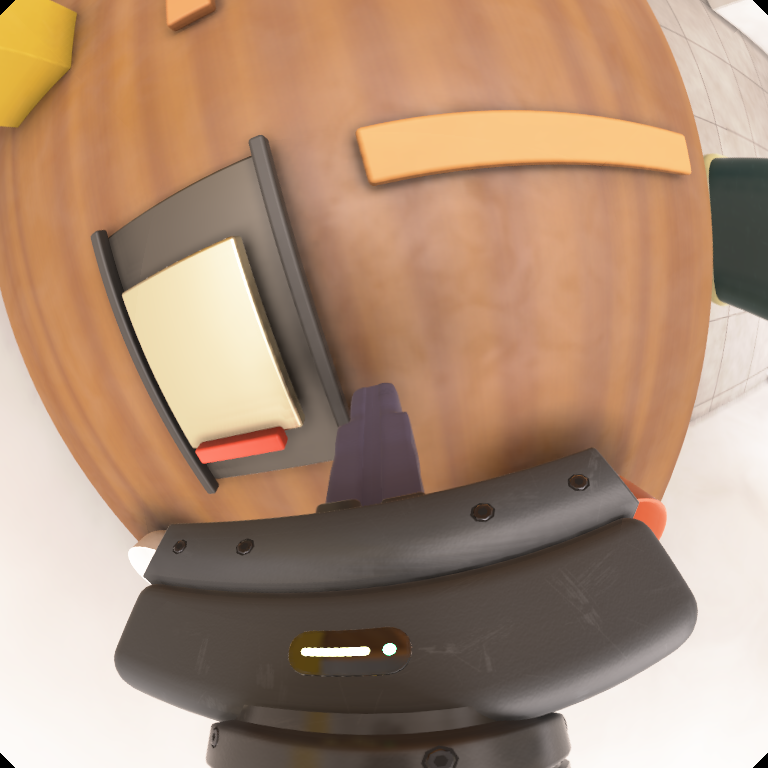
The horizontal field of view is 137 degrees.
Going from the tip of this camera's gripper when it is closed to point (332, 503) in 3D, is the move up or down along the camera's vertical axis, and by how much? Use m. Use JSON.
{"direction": "down", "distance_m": 0.022}

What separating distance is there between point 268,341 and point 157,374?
72 mm

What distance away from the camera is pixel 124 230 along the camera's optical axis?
0.126 m

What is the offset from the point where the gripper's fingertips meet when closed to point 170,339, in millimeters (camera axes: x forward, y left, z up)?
(-16, 105, 32)

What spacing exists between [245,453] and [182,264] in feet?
0.328

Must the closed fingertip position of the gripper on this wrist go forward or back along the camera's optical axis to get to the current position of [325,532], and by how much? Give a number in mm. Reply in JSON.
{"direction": "back", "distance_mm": 92}

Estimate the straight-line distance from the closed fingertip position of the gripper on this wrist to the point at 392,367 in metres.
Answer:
0.032

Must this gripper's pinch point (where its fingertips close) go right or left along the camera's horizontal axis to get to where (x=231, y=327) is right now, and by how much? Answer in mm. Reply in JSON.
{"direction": "left", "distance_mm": 68}

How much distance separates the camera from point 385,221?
0.144 m

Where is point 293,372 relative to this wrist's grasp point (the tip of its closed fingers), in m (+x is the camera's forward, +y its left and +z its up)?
(0.016, 0.046, 0.015)

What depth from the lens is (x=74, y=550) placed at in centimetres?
19.8

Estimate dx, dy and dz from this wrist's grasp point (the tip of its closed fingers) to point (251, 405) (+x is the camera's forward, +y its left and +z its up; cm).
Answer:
(0.2, 6.5, -0.2)

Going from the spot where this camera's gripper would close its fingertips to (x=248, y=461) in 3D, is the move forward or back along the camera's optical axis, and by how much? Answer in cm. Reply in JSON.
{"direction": "forward", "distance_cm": 4.3}

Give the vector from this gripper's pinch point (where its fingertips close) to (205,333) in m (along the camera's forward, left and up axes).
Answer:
(-0.016, 0.083, 0.033)

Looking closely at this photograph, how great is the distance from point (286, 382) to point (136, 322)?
0.090m

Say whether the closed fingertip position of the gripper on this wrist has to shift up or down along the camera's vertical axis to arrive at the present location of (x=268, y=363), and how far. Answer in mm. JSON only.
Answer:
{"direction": "up", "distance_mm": 19}

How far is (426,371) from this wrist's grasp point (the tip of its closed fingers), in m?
0.041

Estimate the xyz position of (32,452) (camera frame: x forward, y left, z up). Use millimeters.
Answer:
(183, 366, -71)

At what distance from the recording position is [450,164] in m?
0.121

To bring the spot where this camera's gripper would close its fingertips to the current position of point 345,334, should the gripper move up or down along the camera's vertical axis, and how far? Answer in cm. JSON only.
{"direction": "up", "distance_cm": 3.6}
